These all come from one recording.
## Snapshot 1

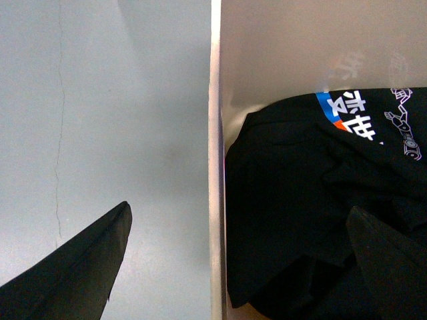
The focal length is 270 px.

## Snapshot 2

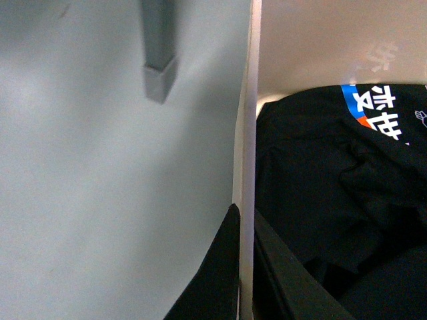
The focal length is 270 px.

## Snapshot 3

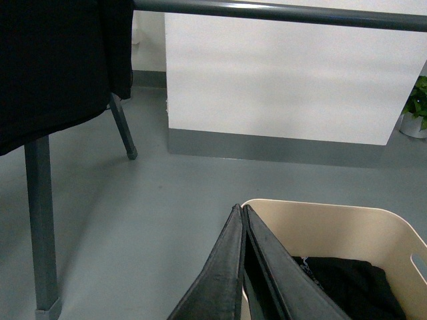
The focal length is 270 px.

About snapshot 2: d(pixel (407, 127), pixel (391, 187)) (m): 0.060
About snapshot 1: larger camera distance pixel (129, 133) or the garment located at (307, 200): pixel (129, 133)
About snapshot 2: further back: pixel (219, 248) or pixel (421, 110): pixel (421, 110)
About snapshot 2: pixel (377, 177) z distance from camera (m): 0.241
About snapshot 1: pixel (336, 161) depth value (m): 0.266
